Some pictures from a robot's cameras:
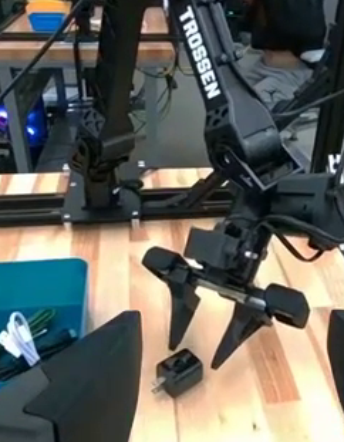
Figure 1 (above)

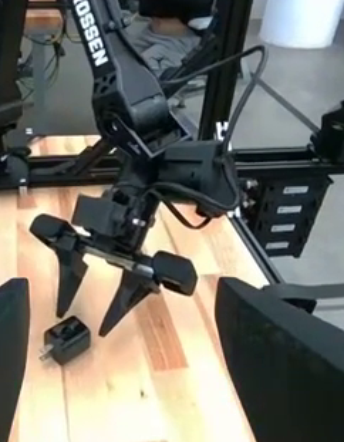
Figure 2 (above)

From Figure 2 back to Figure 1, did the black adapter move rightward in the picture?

Yes.

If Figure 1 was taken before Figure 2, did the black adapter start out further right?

Yes.

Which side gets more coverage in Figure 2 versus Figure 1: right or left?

Right.

